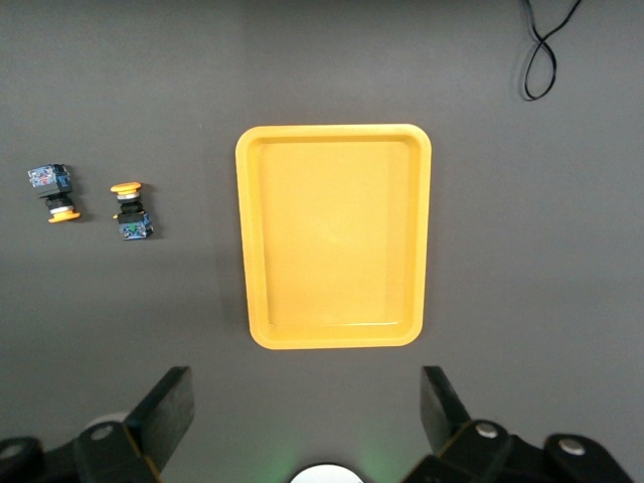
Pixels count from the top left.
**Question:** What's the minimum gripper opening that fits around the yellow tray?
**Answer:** 0.265 m.

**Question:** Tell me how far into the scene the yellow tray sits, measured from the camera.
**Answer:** 0.572 m.

